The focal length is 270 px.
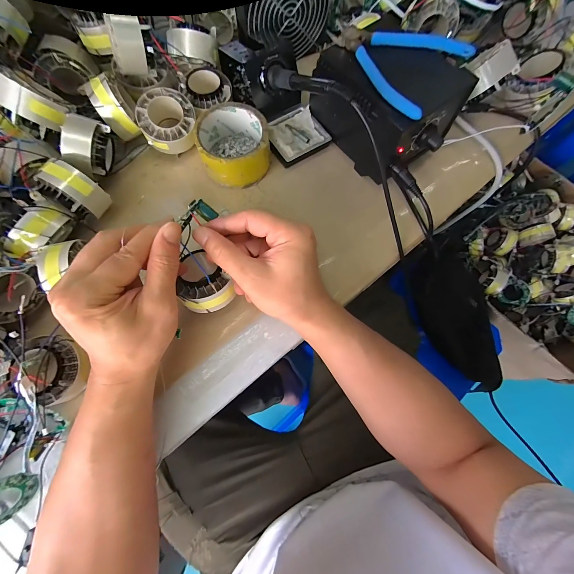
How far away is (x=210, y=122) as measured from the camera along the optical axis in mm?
334

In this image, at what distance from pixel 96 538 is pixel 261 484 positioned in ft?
0.826

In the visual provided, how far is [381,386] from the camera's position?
10.56 inches

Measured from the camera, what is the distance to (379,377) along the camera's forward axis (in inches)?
10.52

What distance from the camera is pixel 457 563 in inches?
8.88

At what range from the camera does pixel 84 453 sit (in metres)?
0.206

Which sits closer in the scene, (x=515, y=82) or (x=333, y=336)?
(x=333, y=336)

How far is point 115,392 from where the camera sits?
20.9cm

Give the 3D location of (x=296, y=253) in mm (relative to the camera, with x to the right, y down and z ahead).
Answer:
(7, -27, 224)

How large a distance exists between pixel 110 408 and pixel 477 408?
67.7cm

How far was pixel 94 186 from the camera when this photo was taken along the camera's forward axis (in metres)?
0.295

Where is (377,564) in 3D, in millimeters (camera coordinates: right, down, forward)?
(91, 279, 273)

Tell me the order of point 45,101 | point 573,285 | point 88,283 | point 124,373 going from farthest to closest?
point 573,285 → point 45,101 → point 124,373 → point 88,283

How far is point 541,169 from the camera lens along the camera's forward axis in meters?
0.737

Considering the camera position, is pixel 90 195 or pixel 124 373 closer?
pixel 124 373

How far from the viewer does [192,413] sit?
28.1 cm

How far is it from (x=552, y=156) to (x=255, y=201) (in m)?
1.304

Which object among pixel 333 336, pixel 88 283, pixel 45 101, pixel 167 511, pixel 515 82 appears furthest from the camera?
pixel 167 511

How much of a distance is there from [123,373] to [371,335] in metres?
0.224

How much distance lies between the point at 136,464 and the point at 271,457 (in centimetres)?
25.2

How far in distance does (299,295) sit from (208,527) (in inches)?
15.16

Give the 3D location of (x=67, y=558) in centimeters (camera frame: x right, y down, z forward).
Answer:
(-15.9, 19.7, 19.7)

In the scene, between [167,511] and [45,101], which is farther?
[167,511]
